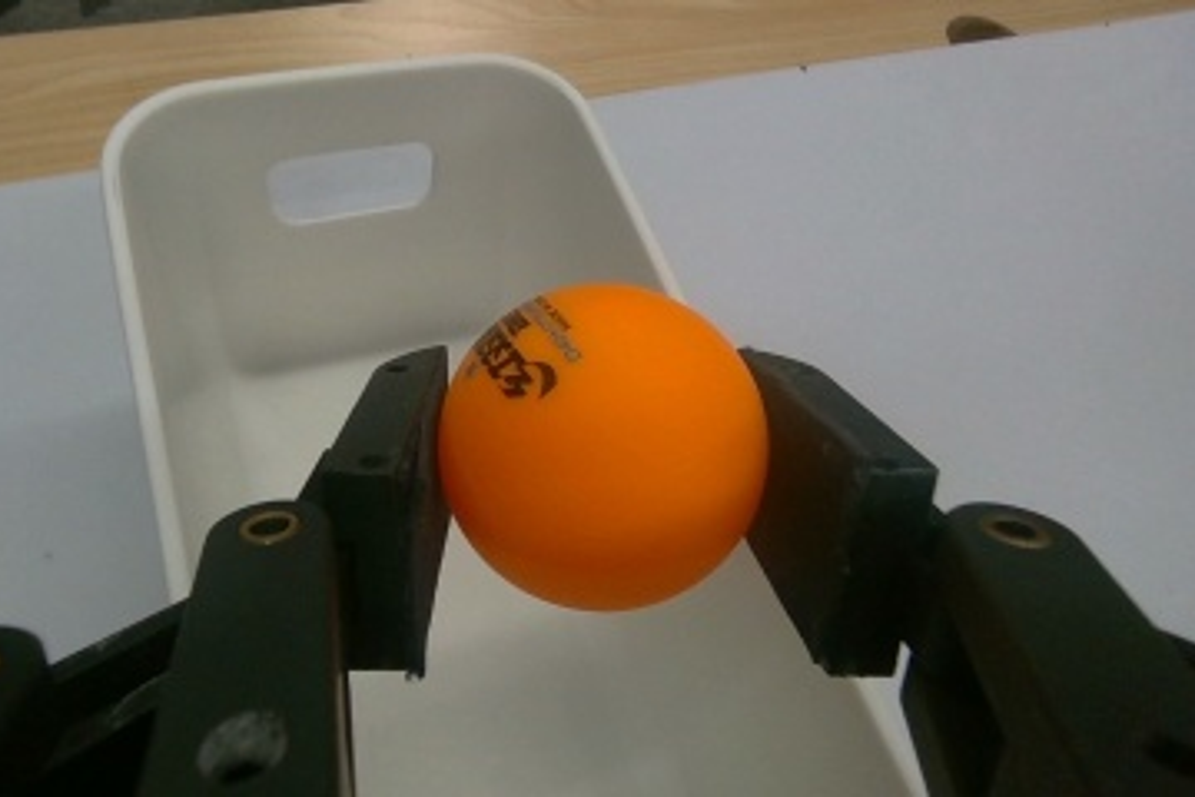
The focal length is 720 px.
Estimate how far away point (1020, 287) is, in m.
0.292
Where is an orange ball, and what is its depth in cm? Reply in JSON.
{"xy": [602, 423], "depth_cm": 6.6}
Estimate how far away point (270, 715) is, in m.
0.049
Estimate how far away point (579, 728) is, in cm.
19.4
